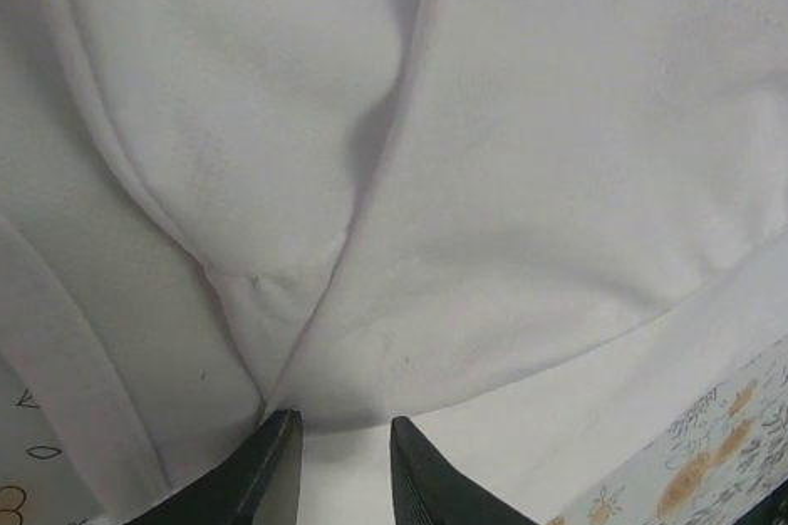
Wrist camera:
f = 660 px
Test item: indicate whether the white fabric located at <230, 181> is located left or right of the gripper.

Left.

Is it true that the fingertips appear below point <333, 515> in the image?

No.

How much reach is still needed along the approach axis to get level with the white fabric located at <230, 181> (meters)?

0.011 meters.

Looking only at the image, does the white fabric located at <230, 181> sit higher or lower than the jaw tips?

Higher.

